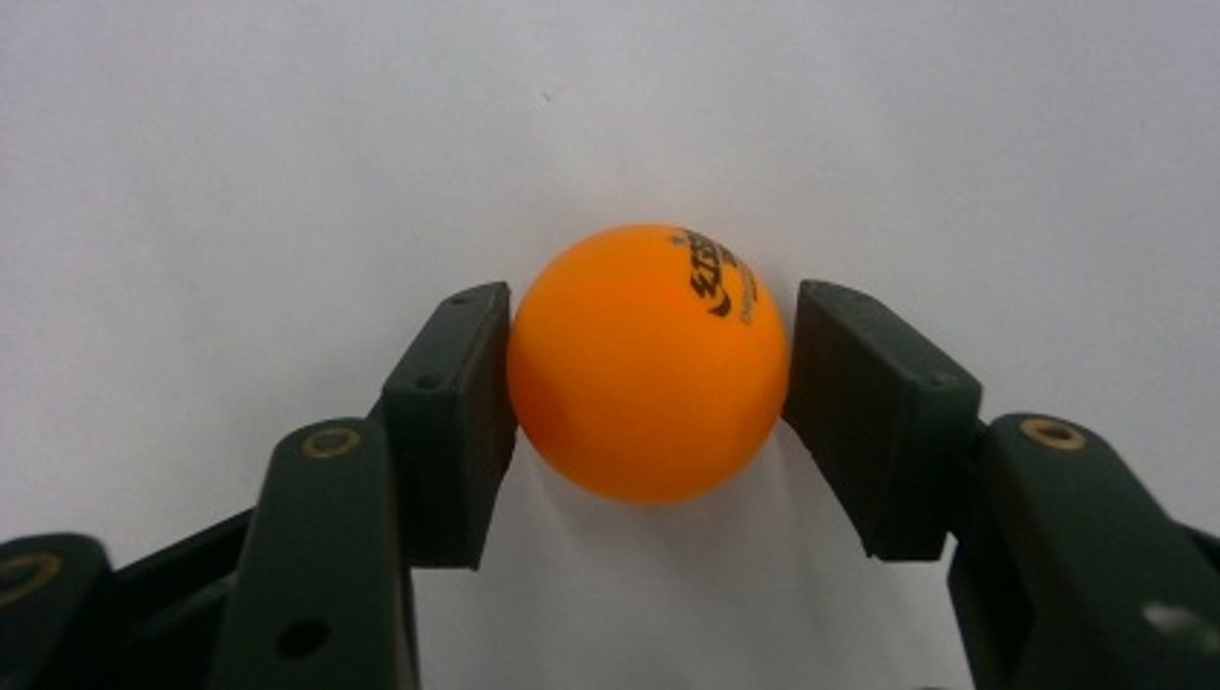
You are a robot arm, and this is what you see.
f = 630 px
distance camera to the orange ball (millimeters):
76
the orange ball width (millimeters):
37
